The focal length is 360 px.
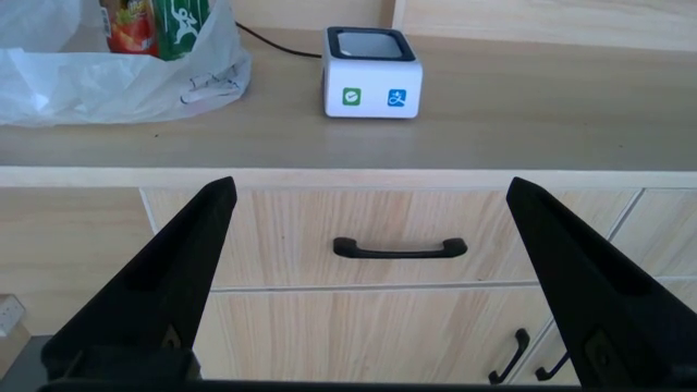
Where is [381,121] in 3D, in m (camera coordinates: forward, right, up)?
(0.356, 0.034, 0.083)

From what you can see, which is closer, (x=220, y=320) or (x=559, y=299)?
(x=559, y=299)

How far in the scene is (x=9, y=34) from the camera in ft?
1.123

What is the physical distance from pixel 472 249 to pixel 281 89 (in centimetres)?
27.4

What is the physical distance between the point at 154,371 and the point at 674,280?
61.8 cm

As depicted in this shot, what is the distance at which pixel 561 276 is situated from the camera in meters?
0.096

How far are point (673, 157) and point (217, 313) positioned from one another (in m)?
0.495

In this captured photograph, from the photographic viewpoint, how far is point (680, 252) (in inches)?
16.49

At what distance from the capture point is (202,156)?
0.281 metres

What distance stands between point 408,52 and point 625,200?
0.259 meters

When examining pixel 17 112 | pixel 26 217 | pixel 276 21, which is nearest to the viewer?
pixel 17 112

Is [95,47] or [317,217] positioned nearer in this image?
[317,217]

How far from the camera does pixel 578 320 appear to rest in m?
0.088

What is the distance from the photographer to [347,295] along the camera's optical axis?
38.4cm

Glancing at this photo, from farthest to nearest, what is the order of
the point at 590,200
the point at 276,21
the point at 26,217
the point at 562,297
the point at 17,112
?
the point at 276,21
the point at 590,200
the point at 26,217
the point at 17,112
the point at 562,297

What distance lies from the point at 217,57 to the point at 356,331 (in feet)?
1.134

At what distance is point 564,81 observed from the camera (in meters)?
0.516

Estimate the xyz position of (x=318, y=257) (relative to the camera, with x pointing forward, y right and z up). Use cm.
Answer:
(34.5, -2.9, -5.3)

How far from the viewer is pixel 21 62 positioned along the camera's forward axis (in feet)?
0.729

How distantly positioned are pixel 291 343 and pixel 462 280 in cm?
21.8

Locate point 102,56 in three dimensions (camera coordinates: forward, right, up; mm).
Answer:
(235, -166, 100)

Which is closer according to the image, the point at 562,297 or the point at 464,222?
the point at 562,297

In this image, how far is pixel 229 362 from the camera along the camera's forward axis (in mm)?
447
